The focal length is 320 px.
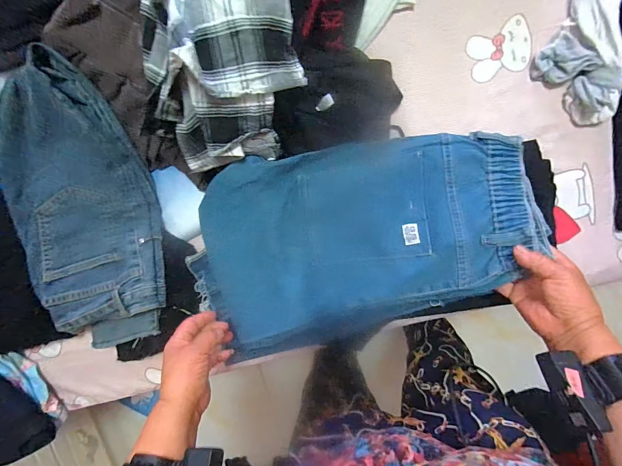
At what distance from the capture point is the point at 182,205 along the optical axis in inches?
20.72

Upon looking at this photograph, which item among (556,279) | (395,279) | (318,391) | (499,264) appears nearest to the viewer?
(556,279)

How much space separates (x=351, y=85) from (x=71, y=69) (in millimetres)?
373

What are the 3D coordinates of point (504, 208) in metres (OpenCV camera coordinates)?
(0.247, -0.031, 0.411)

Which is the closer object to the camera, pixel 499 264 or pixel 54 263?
pixel 499 264

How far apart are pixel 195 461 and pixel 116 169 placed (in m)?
0.406

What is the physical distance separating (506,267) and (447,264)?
6.8cm

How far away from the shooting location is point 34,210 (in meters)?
0.490

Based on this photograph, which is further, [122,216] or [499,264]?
[122,216]

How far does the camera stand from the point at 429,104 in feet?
1.661

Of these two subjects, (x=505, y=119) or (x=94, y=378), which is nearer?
(x=505, y=119)

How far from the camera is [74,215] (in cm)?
49.8

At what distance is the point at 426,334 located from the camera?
639 millimetres

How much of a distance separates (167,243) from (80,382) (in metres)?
0.354

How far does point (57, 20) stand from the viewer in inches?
15.79

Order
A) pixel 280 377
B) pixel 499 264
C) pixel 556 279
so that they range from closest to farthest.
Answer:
pixel 556 279 → pixel 499 264 → pixel 280 377

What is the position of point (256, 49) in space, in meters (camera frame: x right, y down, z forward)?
(-0.061, -0.205, 0.362)

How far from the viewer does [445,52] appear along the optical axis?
50.0cm

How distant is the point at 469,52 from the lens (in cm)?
49.8

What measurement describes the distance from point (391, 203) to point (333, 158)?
0.103 metres

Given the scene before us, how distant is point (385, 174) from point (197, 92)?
259 millimetres

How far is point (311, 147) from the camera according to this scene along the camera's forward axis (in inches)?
18.40

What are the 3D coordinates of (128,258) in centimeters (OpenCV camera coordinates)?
(-26.7, 3.8, 47.1)
